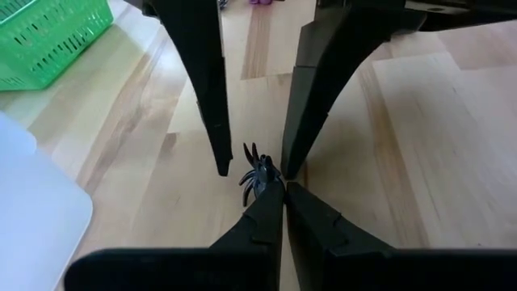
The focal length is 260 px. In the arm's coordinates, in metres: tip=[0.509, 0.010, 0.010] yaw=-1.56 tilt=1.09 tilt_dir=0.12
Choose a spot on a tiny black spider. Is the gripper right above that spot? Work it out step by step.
Tiny black spider: pixel (258, 171)
Spot straight below the gripper: (288, 206)
Gap right in the picture ~ -0.012 m
Gap up in the picture ~ 0.015 m
Picture right, in the arm's axes = (cos(yaw), sin(yaw)) = (cos(-1.56), sin(-1.56)) = (0.011, -1.000)
Picture up, in the arm's axes = (-sin(yaw), cos(yaw)) = (1.000, 0.011)
Move = gap right * picture right + gap up * picture up = -0.012 * (0.011, -1.000) + 0.015 * (1.000, 0.011) = (0.015, 0.012) m
Target = tip + move = (0.509, 0.010) + (0.015, 0.012) = (0.524, 0.022) m
Length of the move = sqrt(0.015**2 + 0.012**2) = 0.019 m
Lined up (within 0.02 m)? 0.019 < 0.02, so yes
